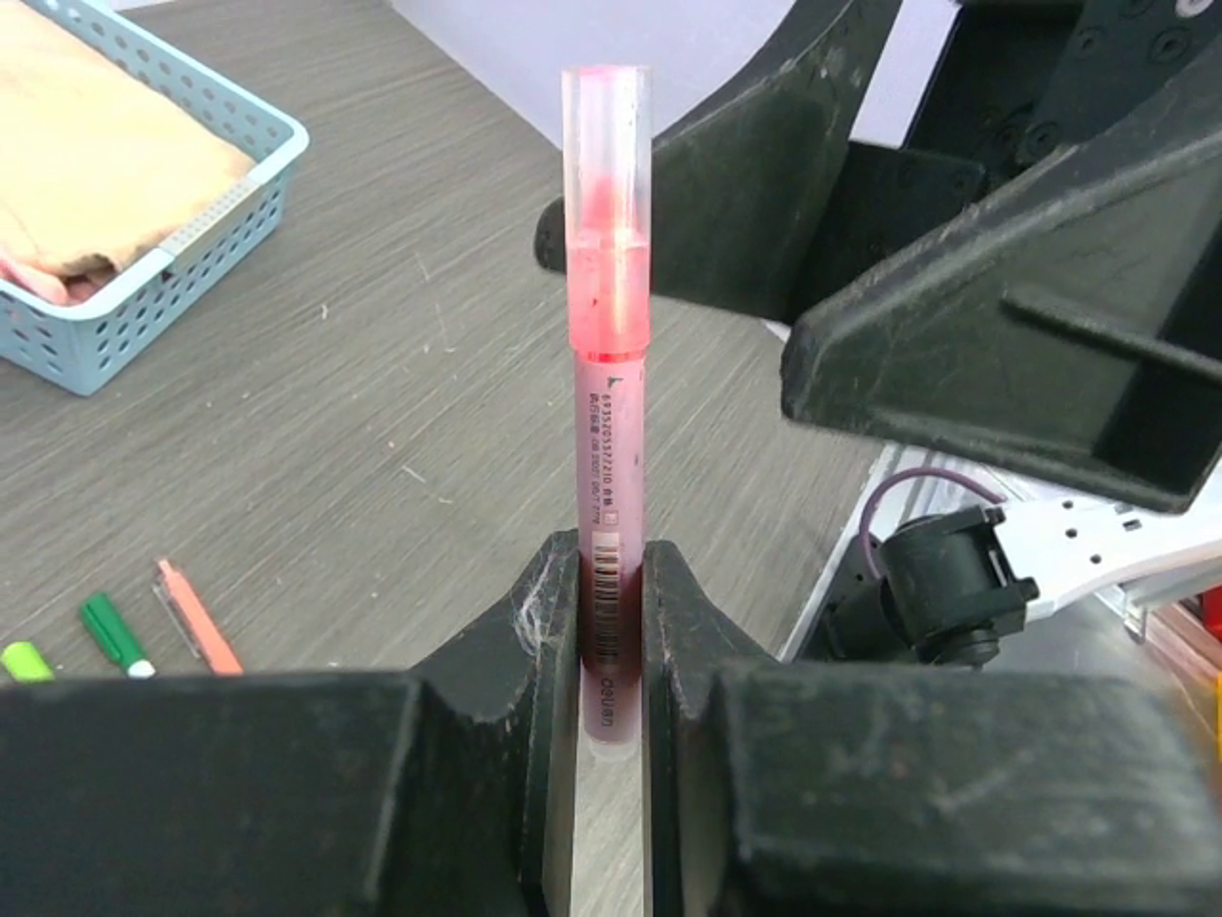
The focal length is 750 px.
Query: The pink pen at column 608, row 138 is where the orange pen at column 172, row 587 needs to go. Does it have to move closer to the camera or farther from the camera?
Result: closer
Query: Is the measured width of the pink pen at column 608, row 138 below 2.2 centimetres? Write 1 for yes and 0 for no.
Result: 1
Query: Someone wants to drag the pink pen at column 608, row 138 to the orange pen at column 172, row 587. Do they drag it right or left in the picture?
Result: left
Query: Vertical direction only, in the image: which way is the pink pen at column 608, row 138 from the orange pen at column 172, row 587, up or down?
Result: up
